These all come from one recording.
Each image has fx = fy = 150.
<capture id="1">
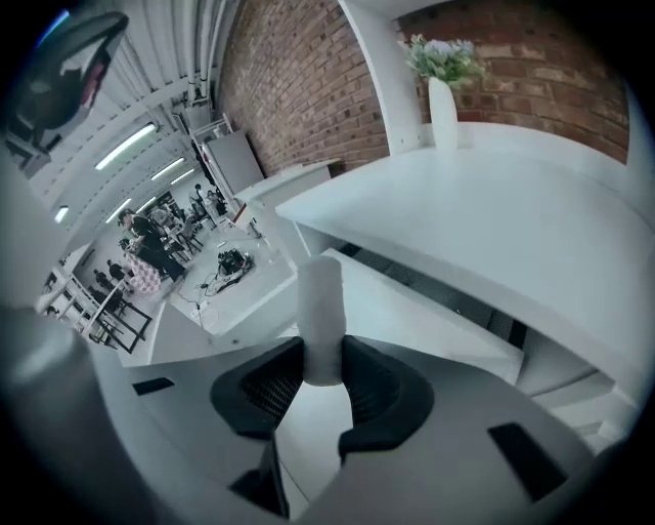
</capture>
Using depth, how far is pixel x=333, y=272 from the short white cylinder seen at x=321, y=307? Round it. 1 inch
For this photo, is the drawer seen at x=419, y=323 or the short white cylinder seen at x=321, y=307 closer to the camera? the short white cylinder
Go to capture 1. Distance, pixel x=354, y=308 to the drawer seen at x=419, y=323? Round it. 4 inches
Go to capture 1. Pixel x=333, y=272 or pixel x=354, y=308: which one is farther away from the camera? pixel x=354, y=308
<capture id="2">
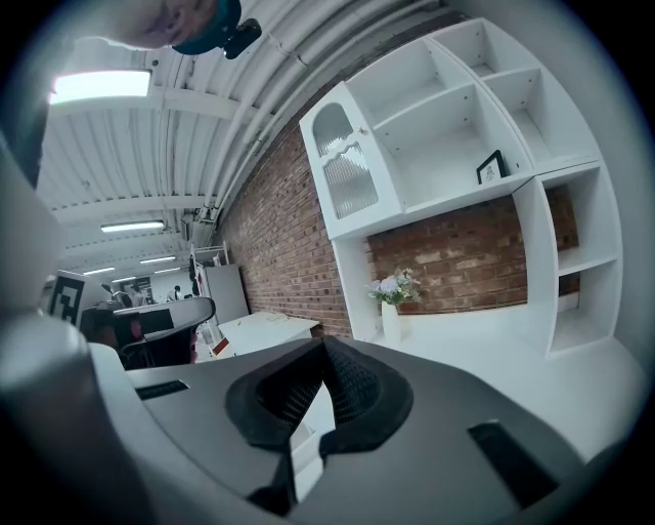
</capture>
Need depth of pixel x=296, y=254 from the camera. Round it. 50 inches
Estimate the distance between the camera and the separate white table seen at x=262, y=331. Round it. 47 inches
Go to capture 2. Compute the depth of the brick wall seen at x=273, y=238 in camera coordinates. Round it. 58 inches
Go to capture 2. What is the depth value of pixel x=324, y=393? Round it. 16 inches
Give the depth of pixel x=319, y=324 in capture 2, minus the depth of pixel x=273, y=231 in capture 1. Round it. 13 inches
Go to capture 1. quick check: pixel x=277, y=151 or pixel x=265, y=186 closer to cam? pixel x=265, y=186
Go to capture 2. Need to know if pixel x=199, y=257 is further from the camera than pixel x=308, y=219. yes
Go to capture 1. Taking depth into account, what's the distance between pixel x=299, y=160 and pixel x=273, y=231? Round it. 30 inches
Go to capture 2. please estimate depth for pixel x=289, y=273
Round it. 54 inches
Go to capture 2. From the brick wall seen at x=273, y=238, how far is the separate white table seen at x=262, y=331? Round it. 34 inches
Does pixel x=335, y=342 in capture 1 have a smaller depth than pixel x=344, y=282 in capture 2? yes
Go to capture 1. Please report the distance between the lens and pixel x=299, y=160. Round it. 47 inches
